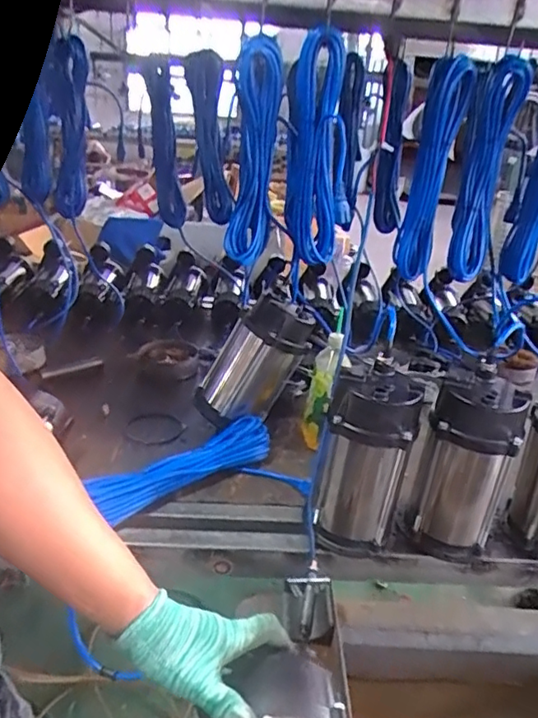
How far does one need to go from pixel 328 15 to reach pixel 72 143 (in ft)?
2.050

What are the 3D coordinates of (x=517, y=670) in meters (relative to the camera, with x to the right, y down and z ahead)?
(0.323, 0.406, 0.742)

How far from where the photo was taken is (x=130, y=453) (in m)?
1.010

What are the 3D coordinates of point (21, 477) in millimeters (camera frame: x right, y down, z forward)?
(-190, 91, 438)

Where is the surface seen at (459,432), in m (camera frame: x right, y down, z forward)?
(0.247, 0.095, 0.739)

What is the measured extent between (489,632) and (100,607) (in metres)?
0.502

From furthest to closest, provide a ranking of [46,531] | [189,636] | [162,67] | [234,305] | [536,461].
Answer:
[234,305] → [162,67] → [536,461] → [189,636] → [46,531]

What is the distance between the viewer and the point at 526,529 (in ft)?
2.822

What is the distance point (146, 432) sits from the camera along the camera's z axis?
1.053 metres

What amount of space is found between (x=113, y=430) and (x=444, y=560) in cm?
61.6

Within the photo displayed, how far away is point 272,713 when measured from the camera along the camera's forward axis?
48.1cm

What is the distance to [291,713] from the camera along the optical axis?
18.93 inches

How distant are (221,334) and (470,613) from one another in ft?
3.238

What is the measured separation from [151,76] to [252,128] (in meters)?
0.479

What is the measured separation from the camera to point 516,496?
888mm

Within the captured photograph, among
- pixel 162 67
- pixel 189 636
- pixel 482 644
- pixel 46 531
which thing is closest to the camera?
pixel 46 531

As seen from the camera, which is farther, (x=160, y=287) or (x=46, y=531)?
(x=160, y=287)

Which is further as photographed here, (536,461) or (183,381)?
(183,381)

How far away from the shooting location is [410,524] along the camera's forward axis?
0.844 metres

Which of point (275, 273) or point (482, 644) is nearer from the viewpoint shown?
point (482, 644)

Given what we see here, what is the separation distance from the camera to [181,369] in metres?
1.279

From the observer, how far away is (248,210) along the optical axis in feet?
3.166

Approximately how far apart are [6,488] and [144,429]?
2.097 feet
